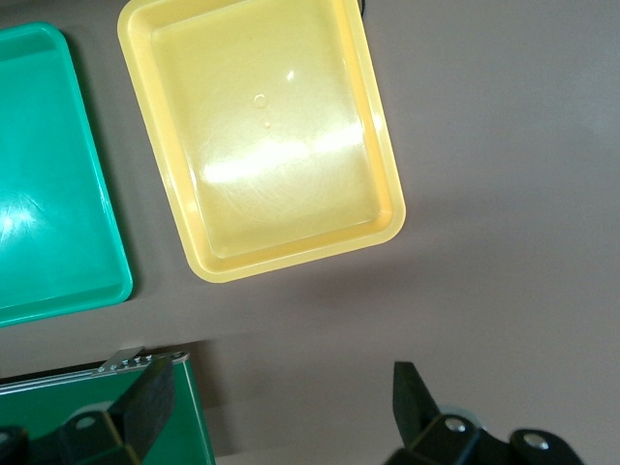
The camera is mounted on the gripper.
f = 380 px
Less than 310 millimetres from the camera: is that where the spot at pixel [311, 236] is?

no

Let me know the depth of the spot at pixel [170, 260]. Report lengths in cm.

approx. 47.8 centimetres

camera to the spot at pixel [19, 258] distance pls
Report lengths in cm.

approx. 48.3 centimetres

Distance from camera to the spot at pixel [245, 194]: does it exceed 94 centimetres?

no

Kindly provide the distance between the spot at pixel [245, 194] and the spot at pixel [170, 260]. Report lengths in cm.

approx. 13.0 centimetres

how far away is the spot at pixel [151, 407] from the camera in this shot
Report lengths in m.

approx. 0.128 metres

